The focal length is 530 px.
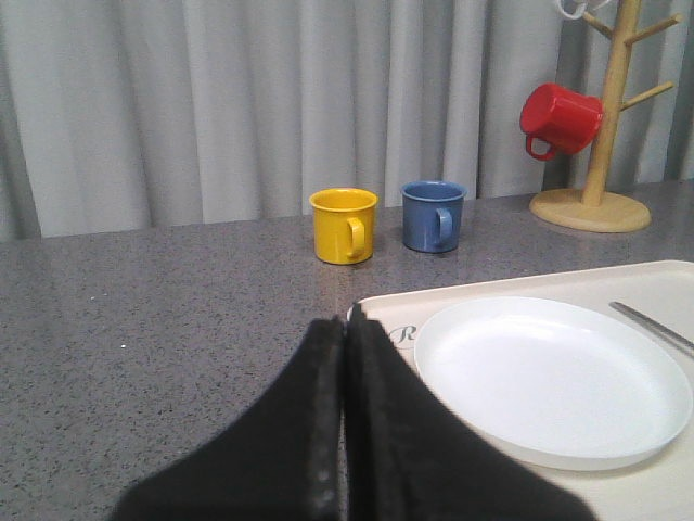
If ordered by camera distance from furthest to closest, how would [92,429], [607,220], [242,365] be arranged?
[607,220] > [242,365] > [92,429]

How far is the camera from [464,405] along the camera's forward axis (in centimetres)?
37.4

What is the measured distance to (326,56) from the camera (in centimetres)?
69.3

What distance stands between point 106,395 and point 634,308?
455 millimetres

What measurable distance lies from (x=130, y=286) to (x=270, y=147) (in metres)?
0.28

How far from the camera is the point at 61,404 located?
1.251ft

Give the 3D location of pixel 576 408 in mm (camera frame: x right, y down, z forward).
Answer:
(157, 118, 368)

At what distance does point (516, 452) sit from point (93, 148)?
58.7 centimetres

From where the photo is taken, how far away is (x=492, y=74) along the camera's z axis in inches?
30.12

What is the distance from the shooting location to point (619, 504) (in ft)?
0.97

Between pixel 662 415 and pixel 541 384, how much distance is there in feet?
0.25

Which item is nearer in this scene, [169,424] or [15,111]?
[169,424]

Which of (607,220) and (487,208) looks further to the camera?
(487,208)

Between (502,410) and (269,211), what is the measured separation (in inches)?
18.85

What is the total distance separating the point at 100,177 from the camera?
677 millimetres

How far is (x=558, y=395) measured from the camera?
38.1 centimetres

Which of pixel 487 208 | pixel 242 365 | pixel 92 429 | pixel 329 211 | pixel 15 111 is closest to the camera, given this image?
pixel 92 429

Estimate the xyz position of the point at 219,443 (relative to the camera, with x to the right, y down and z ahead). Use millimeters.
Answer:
(-17, 27, 69)

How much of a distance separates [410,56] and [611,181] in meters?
0.40

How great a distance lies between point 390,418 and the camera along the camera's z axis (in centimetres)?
7.7

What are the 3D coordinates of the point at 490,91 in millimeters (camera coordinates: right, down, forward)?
(206, -209, 772)

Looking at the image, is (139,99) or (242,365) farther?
(139,99)

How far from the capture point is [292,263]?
605mm
